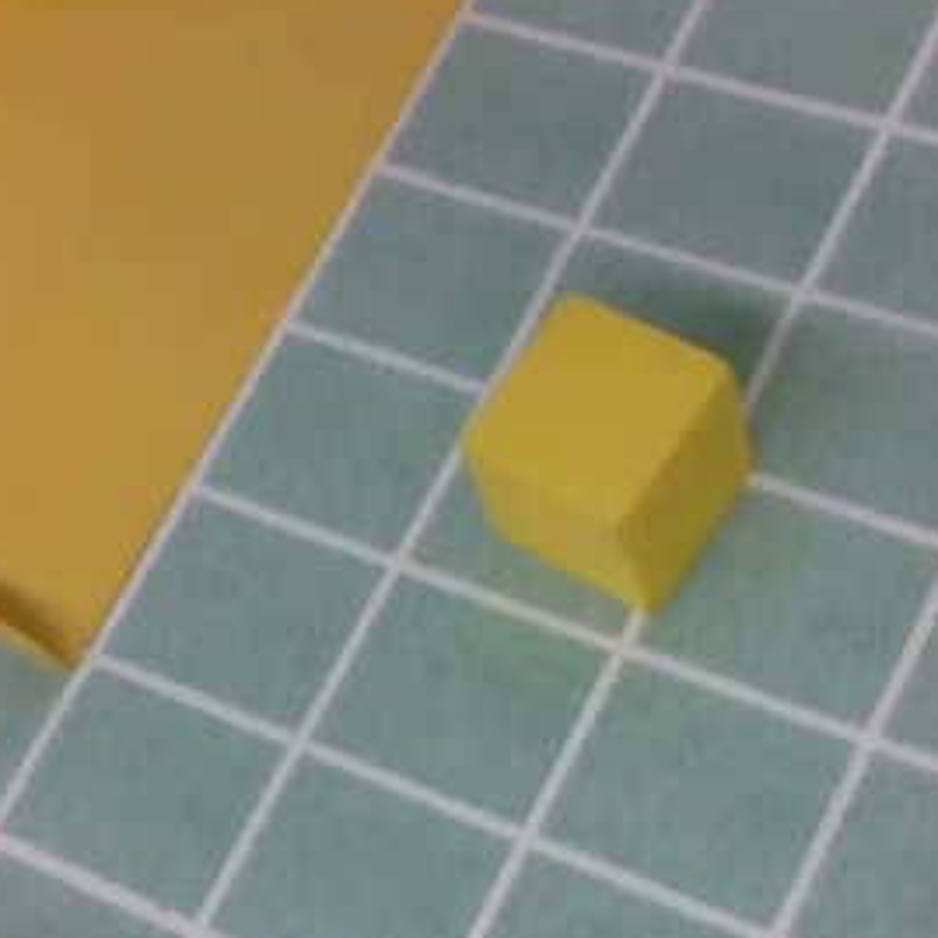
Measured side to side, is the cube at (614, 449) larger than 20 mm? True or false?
True.
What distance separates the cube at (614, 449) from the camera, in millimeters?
350 mm.
